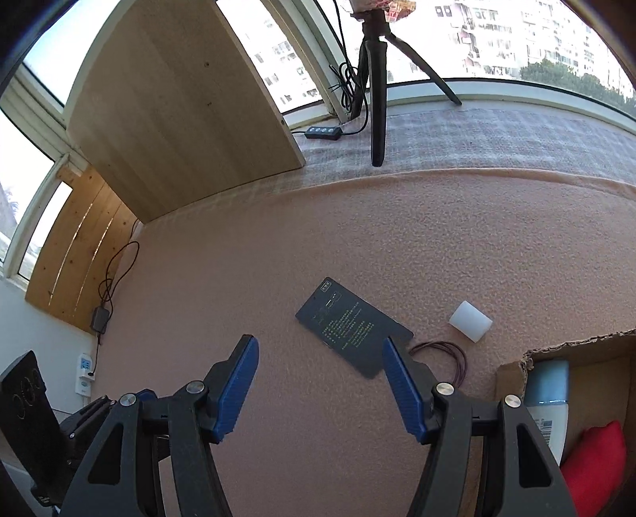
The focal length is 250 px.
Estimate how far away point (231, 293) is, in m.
0.28
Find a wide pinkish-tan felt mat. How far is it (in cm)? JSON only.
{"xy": [397, 222], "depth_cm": 22.6}
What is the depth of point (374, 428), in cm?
15.9
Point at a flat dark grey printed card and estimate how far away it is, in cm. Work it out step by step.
Pixel: (352, 327)
Opposite edges: (333, 351), (371, 305)
Apparent size = sqrt((371 - 333)^2 + (351 - 305)^2) = 60 px
Actual size: about 5.0 cm
Distance from the camera = focal length * actual size / apparent size = 250 * 5.0 / 60 = 20.8 cm
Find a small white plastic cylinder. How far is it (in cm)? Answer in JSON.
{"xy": [470, 320], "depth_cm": 15.3}
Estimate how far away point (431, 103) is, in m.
0.28
